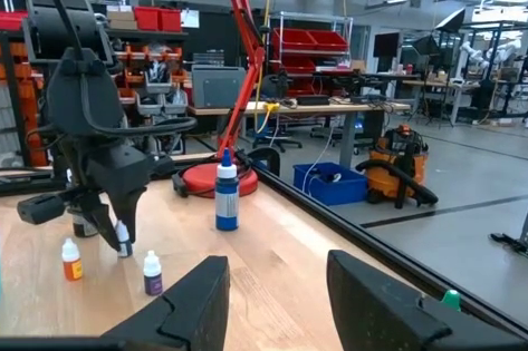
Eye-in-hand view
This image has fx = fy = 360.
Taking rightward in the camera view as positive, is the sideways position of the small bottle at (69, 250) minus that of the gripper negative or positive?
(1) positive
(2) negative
2
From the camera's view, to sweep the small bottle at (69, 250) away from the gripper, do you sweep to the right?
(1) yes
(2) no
2
